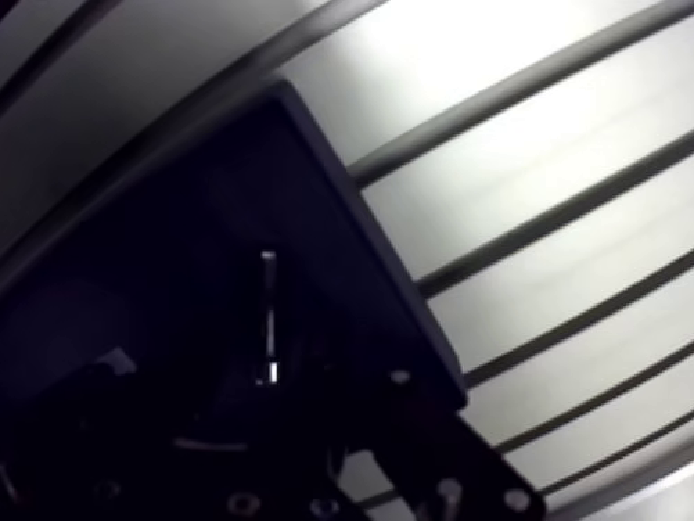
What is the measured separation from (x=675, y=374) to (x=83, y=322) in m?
0.269

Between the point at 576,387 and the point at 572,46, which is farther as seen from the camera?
the point at 576,387

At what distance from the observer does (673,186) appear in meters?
0.176

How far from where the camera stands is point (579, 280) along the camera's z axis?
194mm

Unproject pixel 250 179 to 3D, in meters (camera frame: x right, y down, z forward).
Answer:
(-0.031, -0.026, 0.168)

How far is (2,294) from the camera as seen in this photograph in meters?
0.185

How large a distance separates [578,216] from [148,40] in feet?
0.536

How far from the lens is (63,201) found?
0.603 ft

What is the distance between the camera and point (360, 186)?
181 mm

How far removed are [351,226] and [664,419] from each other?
0.646ft

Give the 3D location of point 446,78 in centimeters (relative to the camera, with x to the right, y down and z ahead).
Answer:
(3.2, -5.8, 16.1)

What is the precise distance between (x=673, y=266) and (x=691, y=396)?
3.28 inches

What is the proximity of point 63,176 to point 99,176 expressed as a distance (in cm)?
1.4

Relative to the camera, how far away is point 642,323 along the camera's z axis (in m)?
0.204

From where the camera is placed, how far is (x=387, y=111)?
6.56 inches

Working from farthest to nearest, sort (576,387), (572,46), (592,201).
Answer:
(576,387) → (592,201) → (572,46)

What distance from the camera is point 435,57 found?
0.159 m

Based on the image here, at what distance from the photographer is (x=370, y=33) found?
0.156 meters

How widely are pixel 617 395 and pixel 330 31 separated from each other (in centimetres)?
20.3

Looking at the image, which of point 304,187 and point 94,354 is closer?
point 304,187

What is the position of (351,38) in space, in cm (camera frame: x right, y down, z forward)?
(0.1, -7.0, 15.6)

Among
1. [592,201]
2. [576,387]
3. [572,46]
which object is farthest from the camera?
[576,387]

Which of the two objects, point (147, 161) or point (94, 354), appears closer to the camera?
point (147, 161)
